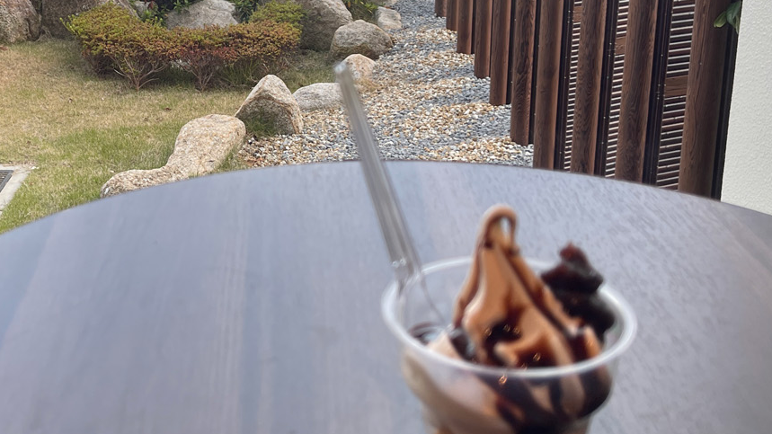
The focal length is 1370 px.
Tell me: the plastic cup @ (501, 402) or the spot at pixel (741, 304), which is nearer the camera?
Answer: the plastic cup @ (501, 402)
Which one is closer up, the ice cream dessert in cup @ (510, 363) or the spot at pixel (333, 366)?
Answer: the ice cream dessert in cup @ (510, 363)
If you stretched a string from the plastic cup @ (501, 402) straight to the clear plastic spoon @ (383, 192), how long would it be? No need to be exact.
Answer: 3 in
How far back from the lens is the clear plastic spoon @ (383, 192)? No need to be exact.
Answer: 21 in
